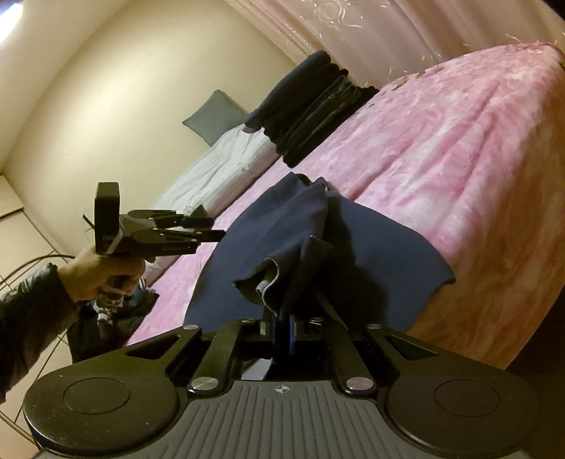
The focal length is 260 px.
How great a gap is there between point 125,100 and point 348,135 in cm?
204.4

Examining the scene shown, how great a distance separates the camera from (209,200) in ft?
3.185

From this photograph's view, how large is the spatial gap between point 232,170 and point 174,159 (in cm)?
122.1

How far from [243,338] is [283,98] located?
0.682 metres

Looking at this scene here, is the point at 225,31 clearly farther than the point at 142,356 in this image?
Yes

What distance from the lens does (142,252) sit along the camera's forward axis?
0.304 m

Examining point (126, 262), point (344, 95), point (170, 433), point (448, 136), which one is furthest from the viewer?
point (344, 95)

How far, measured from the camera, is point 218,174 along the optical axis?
102.0cm

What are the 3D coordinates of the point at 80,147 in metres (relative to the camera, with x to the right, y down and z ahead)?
(-1.746, -0.860, 1.690)

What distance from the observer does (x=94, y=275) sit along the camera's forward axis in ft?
0.940

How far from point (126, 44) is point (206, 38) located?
2.306 ft

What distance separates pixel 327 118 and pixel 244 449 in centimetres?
66.8

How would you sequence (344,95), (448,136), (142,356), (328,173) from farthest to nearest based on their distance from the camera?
(344,95) → (328,173) → (448,136) → (142,356)

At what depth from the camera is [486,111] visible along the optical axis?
6.15 inches

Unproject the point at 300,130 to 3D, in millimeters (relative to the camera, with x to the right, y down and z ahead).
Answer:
(52, -294, 628)

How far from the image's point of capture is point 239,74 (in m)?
1.670

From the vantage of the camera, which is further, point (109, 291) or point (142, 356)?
point (109, 291)

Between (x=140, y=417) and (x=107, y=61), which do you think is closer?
(x=140, y=417)

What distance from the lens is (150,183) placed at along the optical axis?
1951 mm

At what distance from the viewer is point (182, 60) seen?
1560 millimetres

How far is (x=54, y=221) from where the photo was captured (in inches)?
74.87

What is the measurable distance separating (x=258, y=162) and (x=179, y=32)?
5.307 ft

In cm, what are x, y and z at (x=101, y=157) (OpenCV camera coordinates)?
(-152.2, -74.7, 177.3)
